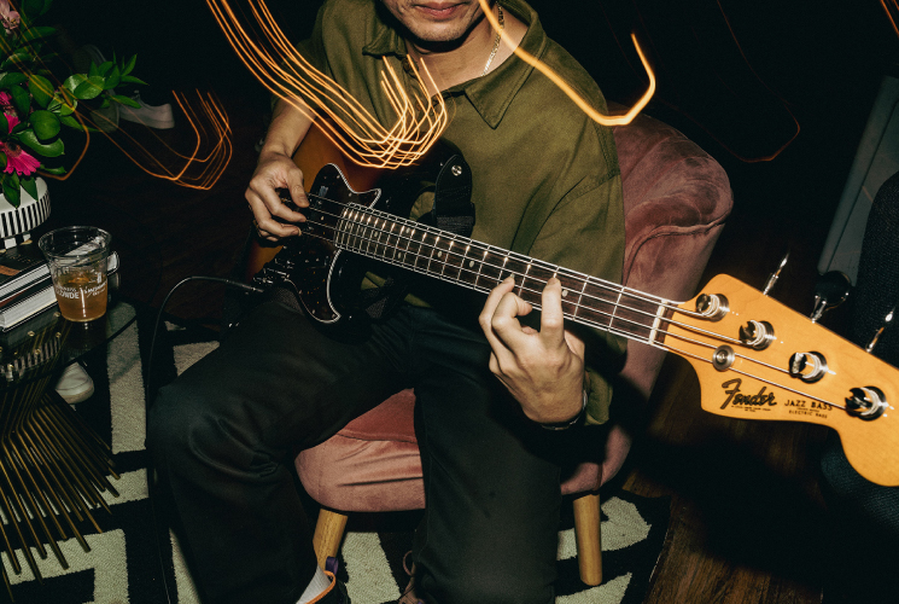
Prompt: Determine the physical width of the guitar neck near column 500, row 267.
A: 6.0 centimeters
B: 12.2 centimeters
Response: A

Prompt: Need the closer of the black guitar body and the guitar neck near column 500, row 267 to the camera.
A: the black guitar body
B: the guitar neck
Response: B

